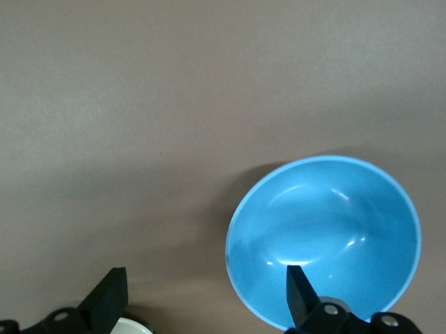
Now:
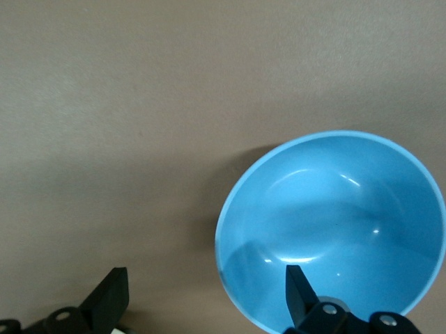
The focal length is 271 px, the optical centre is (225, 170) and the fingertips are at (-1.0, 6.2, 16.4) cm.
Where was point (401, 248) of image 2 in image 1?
[383, 254]
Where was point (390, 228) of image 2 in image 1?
[374, 236]
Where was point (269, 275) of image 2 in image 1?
[270, 276]
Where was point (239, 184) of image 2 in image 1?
[246, 197]
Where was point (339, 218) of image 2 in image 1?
[331, 227]
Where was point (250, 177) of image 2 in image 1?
[256, 191]
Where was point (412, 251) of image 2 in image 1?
[393, 256]
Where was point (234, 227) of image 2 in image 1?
[241, 234]
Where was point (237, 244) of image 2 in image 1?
[243, 248]
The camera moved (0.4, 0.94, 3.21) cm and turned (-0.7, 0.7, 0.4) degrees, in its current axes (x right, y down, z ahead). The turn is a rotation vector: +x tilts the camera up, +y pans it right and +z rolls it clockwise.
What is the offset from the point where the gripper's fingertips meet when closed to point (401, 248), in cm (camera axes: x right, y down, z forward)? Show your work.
Match in image 1: (383, 254)
Lens distortion: small
Without the rotation = (383, 254) rotated by (0.7, -0.7, -0.4) degrees = (379, 249)
Shift in x = 379 − 401 = -22 px
Pixels from centre = 379 − 225 = 154 px
Depth = (focal length × move right − pixels from centre × move ahead) ÷ shift = (271 × 0.4 − 154 × 3.21) ÷ (-22) = (108.4 − 494.34) ÷ (-22) = -385.94 ÷ (-22) = 17.5 cm
Right of the camera ≈ 11.5 cm
Down from the camera ≈ 5.2 cm
Offset = (right, down, depth) − fingertips = (11.5, 5.2, 17.5) − (-1.0, 6.2, 16.4) = (12.5, -1.0, 1.1) cm
Between the fingers? no
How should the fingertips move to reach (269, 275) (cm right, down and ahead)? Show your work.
Match in image 1: (270, 276)
Lens distortion: small
Without the rotation = (270, 276) rotated by (0.7, -0.7, -0.4) degrees = (267, 272)
Shift in y = 272 − 275 = -3 px, too small to triangulate
Depth ≈ 20.0 cm
Right of the camera ≈ 3.3 cm
Down from the camera ≈ 7.9 cm
Offset = (right, down, depth) − fingertips = (3.3, 7.9, 20.0) − (-1.0, 6.2, 16.4) = (4.3, 1.7, 3.6) cm
Between the fingers? no
